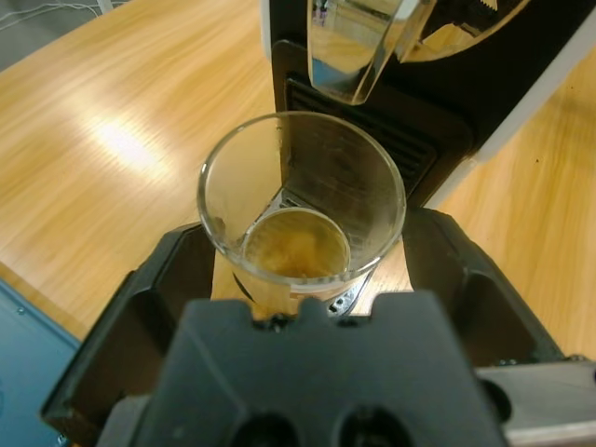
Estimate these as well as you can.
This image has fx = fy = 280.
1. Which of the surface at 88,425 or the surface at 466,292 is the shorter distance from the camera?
The surface at 88,425
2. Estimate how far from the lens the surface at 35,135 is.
About 22.8 cm
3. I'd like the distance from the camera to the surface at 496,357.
About 7.3 cm
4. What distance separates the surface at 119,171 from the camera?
About 21.9 cm
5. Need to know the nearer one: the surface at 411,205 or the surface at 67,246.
The surface at 411,205
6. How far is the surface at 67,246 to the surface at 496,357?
About 24.6 cm
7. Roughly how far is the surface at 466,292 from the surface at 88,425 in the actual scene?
About 9.7 cm
